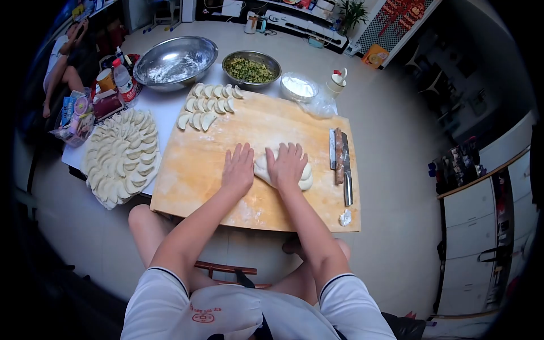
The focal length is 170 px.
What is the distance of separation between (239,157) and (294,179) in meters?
0.176

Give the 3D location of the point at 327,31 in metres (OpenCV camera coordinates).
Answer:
(0.629, -1.714, 1.692)

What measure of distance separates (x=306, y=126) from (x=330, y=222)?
14.29 inches

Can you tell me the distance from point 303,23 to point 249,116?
1886 mm

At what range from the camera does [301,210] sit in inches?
15.81

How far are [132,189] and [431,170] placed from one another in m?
2.925

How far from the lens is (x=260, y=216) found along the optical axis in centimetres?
48.0

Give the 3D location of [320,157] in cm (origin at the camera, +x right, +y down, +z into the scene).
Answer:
(14.9, -2.7, 61.0)

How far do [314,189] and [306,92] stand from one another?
45.6cm

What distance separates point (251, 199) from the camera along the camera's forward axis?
0.486m

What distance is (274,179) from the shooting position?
18.28 inches

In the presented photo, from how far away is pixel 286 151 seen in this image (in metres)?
0.490

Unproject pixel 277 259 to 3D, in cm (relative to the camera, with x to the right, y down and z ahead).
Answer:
(-0.8, 51.3, 84.0)

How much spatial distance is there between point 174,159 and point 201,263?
0.566 m

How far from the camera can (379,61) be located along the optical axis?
2.137 metres

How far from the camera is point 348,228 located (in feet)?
1.740

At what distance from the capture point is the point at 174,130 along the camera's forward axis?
19.04 inches

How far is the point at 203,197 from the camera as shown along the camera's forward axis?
1.444ft
